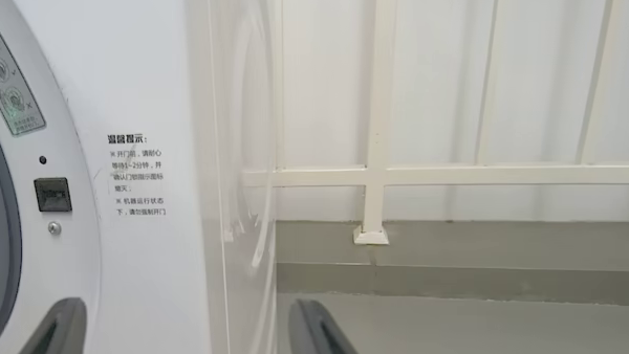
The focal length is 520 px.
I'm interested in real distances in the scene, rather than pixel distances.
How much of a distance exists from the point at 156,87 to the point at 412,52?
941 mm

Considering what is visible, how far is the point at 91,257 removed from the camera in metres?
0.298

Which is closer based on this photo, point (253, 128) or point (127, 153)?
point (127, 153)

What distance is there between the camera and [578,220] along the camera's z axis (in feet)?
4.197

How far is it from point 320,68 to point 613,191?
669mm

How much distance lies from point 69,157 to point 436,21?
96.0 cm

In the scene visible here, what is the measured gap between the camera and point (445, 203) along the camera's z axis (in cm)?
125.6

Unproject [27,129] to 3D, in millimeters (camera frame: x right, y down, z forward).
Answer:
(-167, -31, 277)

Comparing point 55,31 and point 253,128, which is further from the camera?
point 253,128

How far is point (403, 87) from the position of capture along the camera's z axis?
3.779 feet

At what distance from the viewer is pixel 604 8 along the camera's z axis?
3.668 feet

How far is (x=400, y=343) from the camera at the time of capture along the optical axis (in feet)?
3.066

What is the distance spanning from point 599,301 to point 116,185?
106.3cm

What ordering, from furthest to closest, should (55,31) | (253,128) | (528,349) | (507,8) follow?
(507,8), (528,349), (253,128), (55,31)

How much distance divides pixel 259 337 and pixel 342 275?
569 millimetres

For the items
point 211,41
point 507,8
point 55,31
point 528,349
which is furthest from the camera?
point 507,8

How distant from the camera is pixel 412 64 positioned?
1.142 metres

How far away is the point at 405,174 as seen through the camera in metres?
1.108

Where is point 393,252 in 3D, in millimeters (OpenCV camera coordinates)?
(156, 159, 1124)

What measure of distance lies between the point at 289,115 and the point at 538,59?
0.477 m

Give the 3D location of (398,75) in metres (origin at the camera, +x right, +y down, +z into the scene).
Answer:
(0.161, -0.202, 1.145)

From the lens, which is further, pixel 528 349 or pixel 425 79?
pixel 425 79

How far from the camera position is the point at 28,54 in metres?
0.264
